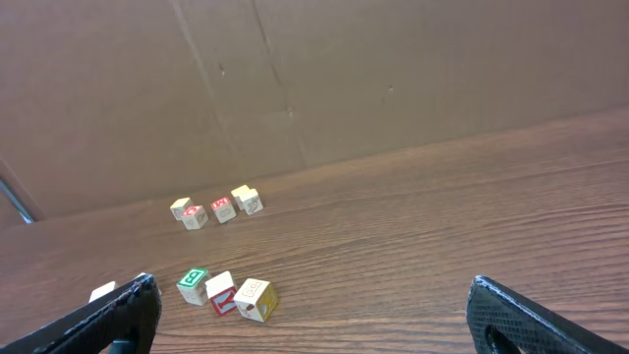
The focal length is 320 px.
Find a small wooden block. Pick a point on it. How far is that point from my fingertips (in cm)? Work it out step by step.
Where the fingertips would meet: at (310, 293), depth ≈ 9.5 cm
Small wooden block: at (219, 285), depth ≈ 35.7 cm
Ahead = object depth - fingertip depth = 35.7 - 9.5 = 26.2 cm
Right of the fingertips ≈ -10.3 cm
Down from the fingertips ≈ 8.8 cm
Total distance = √(ahead² + right² + down²) = √(26.2² + (-10.3)² + 8.8²) = 29.5 cm
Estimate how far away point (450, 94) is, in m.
0.547
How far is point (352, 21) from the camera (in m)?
0.521
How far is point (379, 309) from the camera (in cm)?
30.5
